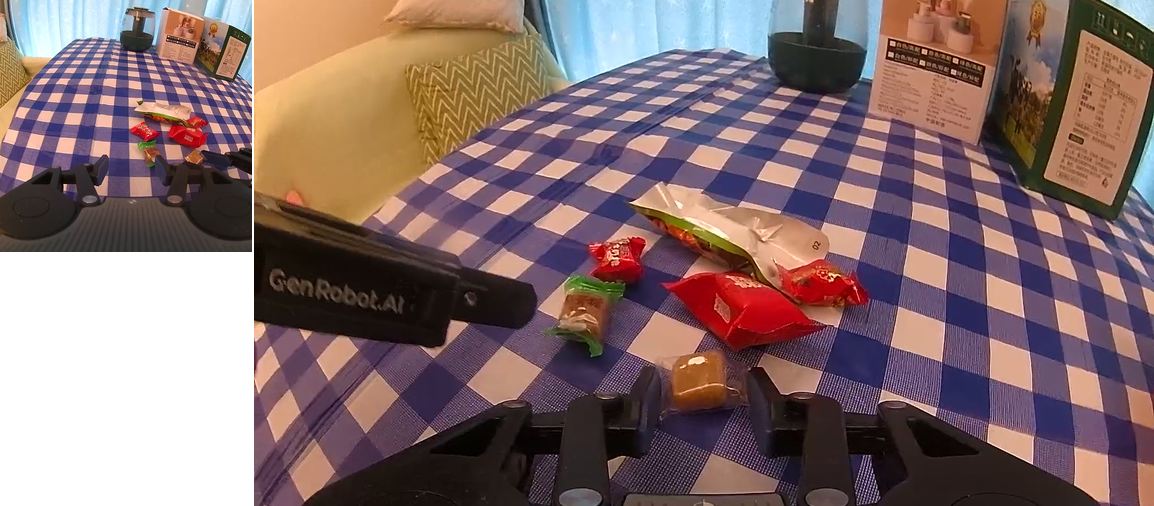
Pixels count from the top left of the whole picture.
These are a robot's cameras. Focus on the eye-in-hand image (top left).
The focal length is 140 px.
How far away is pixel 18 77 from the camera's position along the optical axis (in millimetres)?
756

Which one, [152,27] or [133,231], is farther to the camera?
[152,27]

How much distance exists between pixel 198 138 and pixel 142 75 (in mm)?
219

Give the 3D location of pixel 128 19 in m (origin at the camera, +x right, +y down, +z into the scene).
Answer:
(0.005, -0.369, 0.404)

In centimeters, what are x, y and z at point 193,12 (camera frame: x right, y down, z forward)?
(29.4, -50.9, 44.5)

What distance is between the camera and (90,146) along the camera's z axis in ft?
0.681

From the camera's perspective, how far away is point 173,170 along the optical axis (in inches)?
3.76

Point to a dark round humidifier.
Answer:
(137, 29)

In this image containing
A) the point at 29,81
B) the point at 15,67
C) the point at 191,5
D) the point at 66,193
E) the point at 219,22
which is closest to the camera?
the point at 66,193

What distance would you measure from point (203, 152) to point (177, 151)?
1.69 inches

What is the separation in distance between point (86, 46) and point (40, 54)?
0.722m

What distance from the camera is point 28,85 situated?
0.936ft

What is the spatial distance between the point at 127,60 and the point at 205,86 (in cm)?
24.4

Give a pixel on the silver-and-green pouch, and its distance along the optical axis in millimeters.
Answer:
(163, 111), 244 millimeters

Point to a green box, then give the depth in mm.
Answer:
[227, 52], 338 mm

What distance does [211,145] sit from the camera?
228 mm

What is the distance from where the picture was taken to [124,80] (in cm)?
32.5

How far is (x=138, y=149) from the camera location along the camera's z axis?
0.214m

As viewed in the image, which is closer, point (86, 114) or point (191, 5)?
point (86, 114)

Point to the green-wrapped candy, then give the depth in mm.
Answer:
(150,152), 196 mm

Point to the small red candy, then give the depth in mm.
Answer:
[145, 131], 217 mm

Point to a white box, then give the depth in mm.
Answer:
(181, 46), 419 mm

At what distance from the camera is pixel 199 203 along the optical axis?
5.2cm
